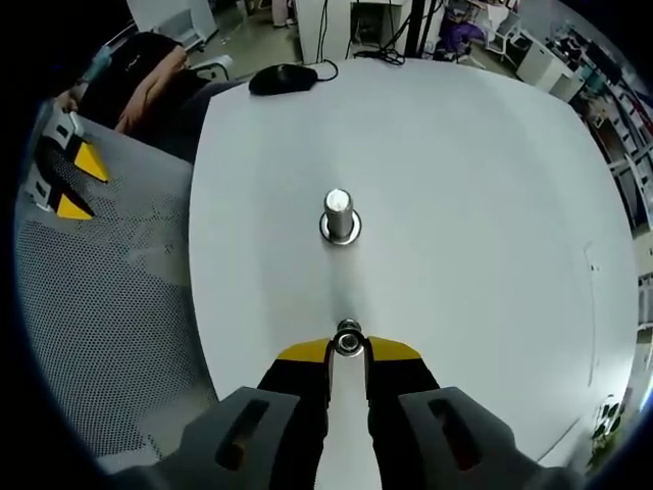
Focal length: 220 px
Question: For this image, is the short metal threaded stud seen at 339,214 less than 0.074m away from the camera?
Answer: No

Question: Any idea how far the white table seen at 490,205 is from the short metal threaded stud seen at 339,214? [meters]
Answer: 0.192

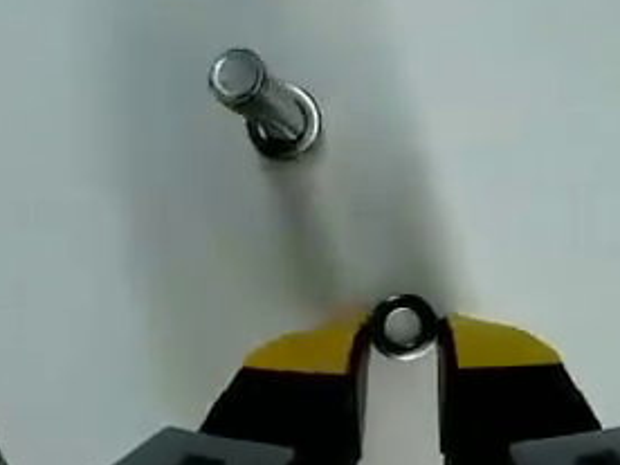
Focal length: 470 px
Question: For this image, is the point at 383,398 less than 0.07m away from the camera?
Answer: No

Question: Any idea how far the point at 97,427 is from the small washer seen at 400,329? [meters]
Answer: 0.109

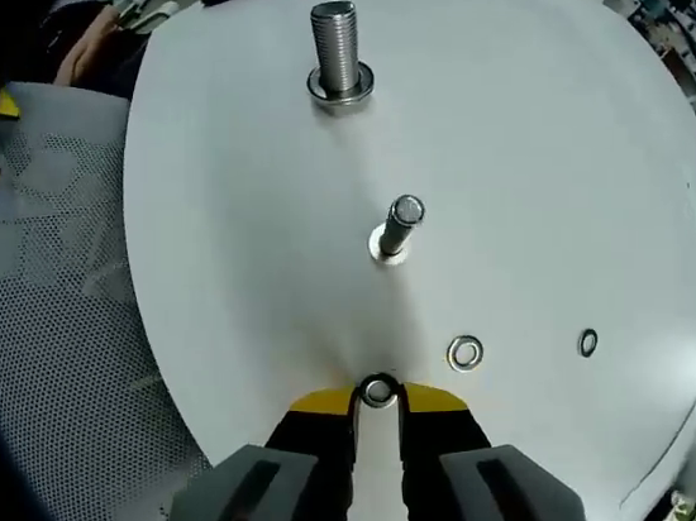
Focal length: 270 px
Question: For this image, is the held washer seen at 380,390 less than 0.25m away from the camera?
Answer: Yes

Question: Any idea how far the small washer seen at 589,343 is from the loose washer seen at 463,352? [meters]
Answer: 0.097

